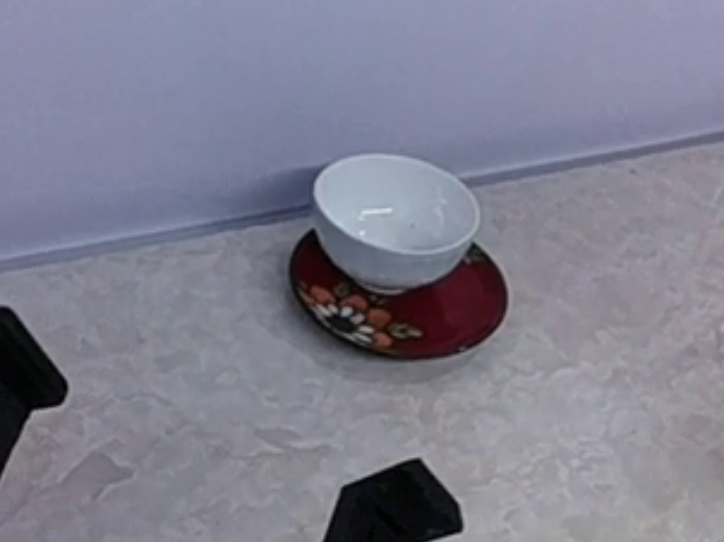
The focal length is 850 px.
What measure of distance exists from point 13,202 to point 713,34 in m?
0.713

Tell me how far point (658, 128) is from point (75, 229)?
622 millimetres

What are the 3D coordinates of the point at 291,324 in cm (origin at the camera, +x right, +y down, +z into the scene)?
(-4.9, 3.8, 58.8)

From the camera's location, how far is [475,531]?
0.475 m

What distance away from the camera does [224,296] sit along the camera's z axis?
1.970 feet

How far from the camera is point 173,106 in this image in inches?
23.81

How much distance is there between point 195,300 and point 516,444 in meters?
0.241

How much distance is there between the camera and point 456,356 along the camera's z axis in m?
0.579

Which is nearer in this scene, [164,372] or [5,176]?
[164,372]

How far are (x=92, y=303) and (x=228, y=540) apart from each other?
21.0 centimetres

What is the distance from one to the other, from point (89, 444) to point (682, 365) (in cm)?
42.1

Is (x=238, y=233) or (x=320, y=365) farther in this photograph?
(x=238, y=233)

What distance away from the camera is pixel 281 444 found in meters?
0.507

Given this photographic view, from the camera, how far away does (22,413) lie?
0.240 metres

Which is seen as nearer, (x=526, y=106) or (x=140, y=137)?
(x=140, y=137)

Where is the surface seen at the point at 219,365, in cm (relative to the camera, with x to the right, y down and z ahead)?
(-9.3, 6.2, 54.9)

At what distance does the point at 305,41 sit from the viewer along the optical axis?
0.620 metres

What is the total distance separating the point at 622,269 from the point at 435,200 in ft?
0.604

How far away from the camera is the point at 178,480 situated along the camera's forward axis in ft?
1.557

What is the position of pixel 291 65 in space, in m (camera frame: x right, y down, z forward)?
(-0.055, -0.154, 0.629)

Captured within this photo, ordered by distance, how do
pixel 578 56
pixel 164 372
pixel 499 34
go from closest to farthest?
pixel 164 372, pixel 499 34, pixel 578 56

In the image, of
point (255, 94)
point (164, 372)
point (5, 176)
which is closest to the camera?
point (164, 372)

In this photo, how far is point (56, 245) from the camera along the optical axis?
24.76 inches
